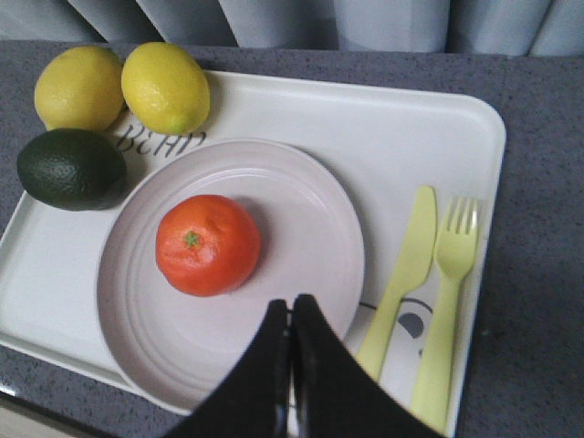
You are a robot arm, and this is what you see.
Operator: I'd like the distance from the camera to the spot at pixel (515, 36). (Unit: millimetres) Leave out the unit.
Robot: 332
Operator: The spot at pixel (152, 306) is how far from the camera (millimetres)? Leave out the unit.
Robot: 340
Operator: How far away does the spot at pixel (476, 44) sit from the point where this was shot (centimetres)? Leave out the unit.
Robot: 35.7
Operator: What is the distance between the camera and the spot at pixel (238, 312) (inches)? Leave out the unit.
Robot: 12.7
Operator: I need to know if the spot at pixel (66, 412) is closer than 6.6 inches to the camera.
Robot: no
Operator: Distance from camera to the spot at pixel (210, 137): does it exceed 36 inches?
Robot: no
